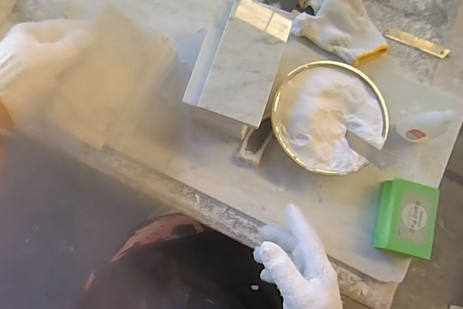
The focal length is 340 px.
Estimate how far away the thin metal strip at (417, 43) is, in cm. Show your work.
Edges: (387, 31), (448, 55)
Actual span ~ 10.0 cm
Apparent span = sqrt((448 - 387)**2 + (55 - 31)**2) = 66 px
Depth = focal length * actual span / apparent span = 340 * 10.0 / 66 = 51.5 cm
